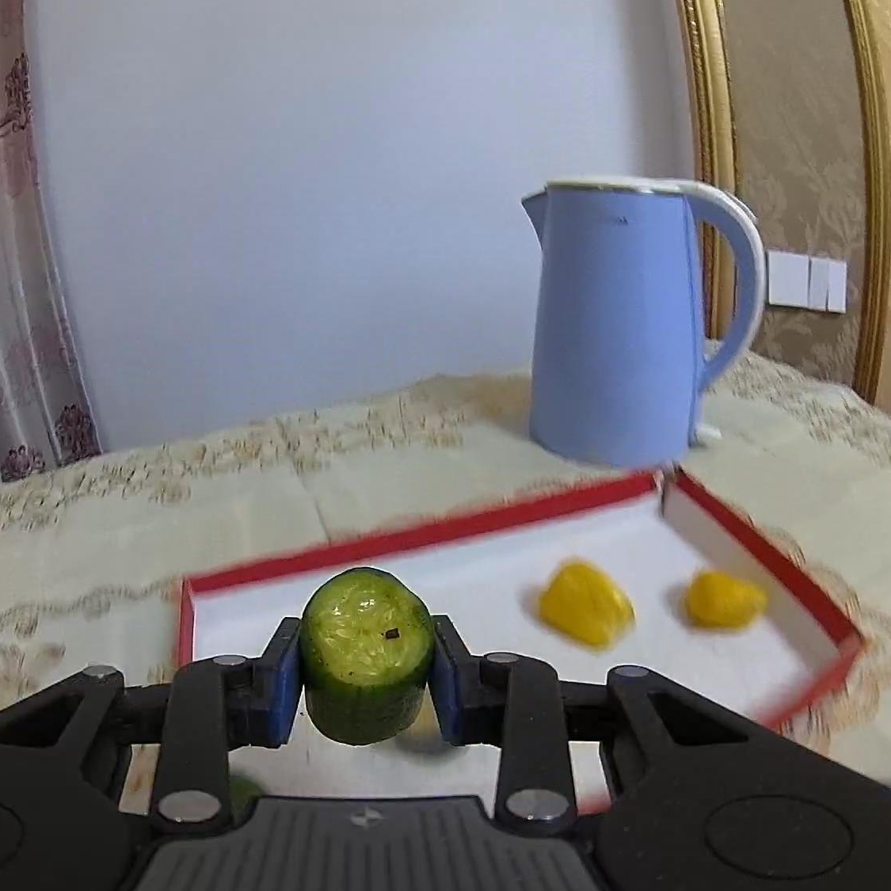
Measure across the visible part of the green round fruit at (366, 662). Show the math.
Real span ≈ 4.5 cm
Endpoints: (366, 567), (366, 744)
Apparent span = 744 - 567 = 177 px
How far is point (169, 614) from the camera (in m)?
0.342
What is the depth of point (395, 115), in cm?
87.8
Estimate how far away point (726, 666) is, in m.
0.255
